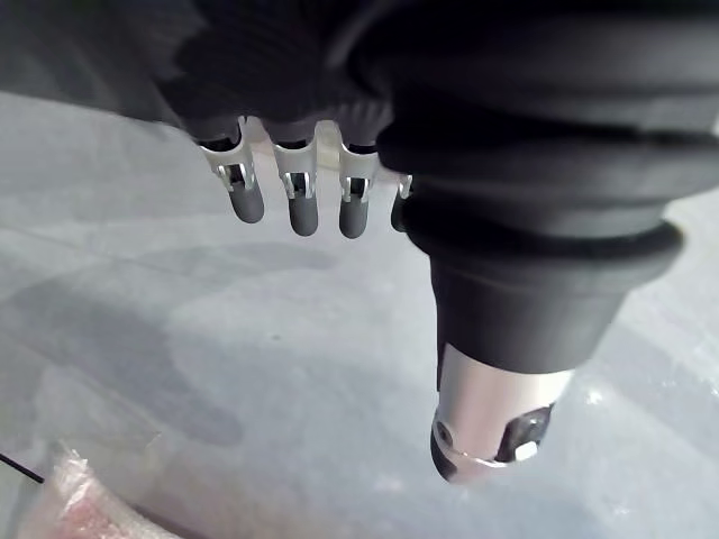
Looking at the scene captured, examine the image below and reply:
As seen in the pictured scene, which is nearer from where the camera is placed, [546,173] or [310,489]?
[546,173]

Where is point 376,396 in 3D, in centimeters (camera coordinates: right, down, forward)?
(0.4, 5.0, 14.6)

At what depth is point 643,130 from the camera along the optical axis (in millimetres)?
35

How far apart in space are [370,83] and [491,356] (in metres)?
0.052

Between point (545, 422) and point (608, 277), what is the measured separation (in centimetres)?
4.1

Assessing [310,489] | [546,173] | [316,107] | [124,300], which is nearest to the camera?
[546,173]

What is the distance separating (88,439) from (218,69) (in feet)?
0.560

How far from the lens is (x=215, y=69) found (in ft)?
0.225

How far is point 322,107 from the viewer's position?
73mm

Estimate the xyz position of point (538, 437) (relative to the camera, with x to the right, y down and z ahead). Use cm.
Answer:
(3.6, 3.3, 7.2)

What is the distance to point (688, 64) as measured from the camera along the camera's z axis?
1.19 inches

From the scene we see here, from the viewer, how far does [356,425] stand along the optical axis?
0.472ft

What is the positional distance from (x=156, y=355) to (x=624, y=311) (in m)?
0.213

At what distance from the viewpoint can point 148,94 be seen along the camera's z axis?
19.6cm

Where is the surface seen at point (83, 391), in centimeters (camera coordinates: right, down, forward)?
(-13.3, 5.2, 15.9)

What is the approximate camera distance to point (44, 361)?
16.6cm

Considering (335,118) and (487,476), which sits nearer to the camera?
(335,118)

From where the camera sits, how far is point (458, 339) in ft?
0.213

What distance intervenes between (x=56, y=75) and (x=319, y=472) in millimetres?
264

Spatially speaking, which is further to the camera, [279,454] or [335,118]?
[279,454]

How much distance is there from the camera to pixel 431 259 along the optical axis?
0.209ft

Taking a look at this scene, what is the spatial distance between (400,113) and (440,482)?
0.135 m

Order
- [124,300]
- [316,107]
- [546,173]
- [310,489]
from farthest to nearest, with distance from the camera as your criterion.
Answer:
[124,300]
[310,489]
[316,107]
[546,173]
